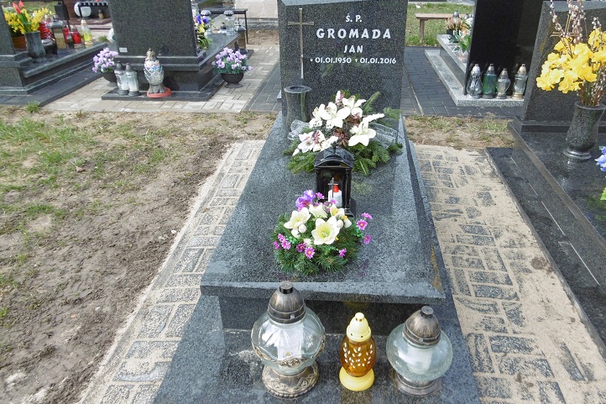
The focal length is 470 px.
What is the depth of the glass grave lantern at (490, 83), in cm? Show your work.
Edges: (491, 64), (487, 98)
True size ≈ 31.5 cm
Size in pixels = sqrt((491 - 487)^2 + (98 - 64)^2) = 34 px
Depth = focal length * true size / size in pixels = 470 * 31.5 / 34 = 435.4 cm
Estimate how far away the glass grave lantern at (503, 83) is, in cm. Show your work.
Edges: (506, 68), (501, 98)
True size ≈ 28.2 cm
Size in pixels = sqrt((506 - 501)^2 + (98 - 68)^2) = 30 px
Depth = focal length * true size / size in pixels = 470 * 28.2 / 30 = 441.8 cm
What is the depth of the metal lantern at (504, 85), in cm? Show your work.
Edges: (506, 68), (501, 98)
True size ≈ 28.2 cm
Size in pixels = sqrt((506 - 501)^2 + (98 - 68)^2) = 30 px
Depth = focal length * true size / size in pixels = 470 * 28.2 / 30 = 441.8 cm
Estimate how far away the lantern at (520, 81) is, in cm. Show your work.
Edges: (523, 64), (517, 98)
True size ≈ 31.5 cm
Size in pixels = sqrt((523 - 517)^2 + (98 - 64)^2) = 35 px
Depth = focal length * true size / size in pixels = 470 * 31.5 / 35 = 423.0 cm
